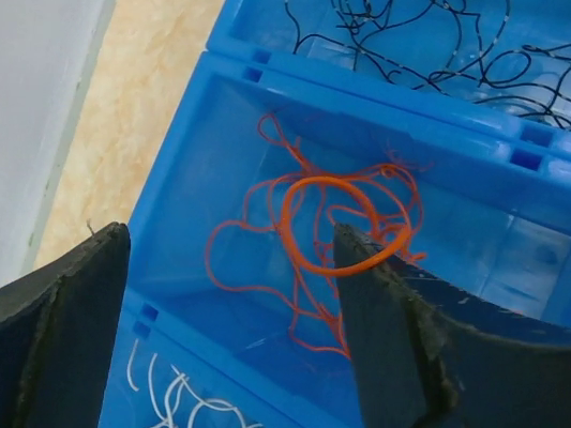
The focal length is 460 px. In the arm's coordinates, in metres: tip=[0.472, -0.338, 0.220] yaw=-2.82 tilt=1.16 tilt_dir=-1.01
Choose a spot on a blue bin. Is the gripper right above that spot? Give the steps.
Blue bin: pixel (542, 233)
Going straight down, the gripper lands at: (366, 261)
Error right in the image ≈ 0.104 m
Error up in the image ≈ 0.014 m
Image right, in the arm's axes = (cos(yaw), sin(yaw)) = (cos(-2.82), sin(-2.82)) = (-0.949, -0.316)
Image up, in the arm's axes = (-sin(yaw), cos(yaw)) = (0.316, -0.949)
Move = error right · image right + error up · image up = 0.104 · (-0.949, -0.316) + 0.014 · (0.316, -0.949) = (-0.094, -0.046) m
Target = tip + move = (0.472, -0.338) + (-0.094, -0.046) = (0.378, -0.384) m
Length of the move = √((-0.094)² + (-0.046)²) = 0.105 m
Lined up (within 0.02 m)? 0.105 ≥ 0.02, so no
